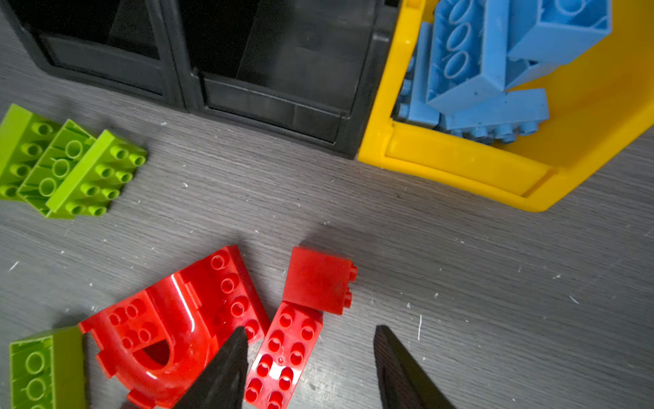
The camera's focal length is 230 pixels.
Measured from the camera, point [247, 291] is one hundred fifty-nine millimetres away.
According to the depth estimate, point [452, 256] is one hundred sixty-eight millimetres from the camera.
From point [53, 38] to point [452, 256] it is three hundred nine millimetres.
